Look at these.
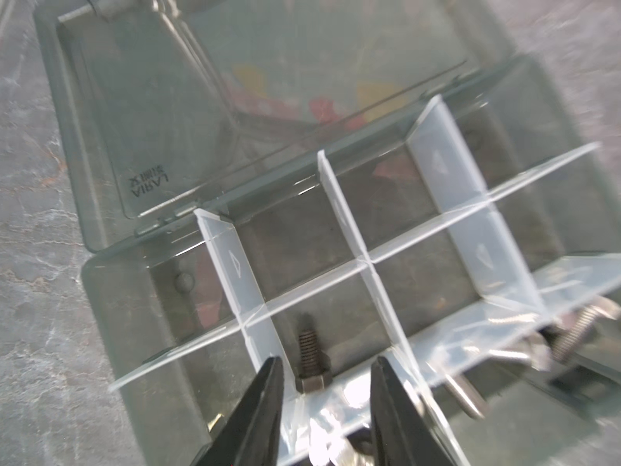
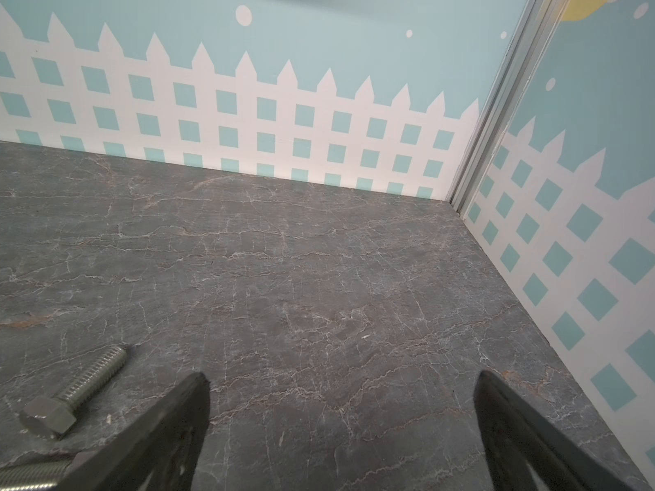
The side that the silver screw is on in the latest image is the left.
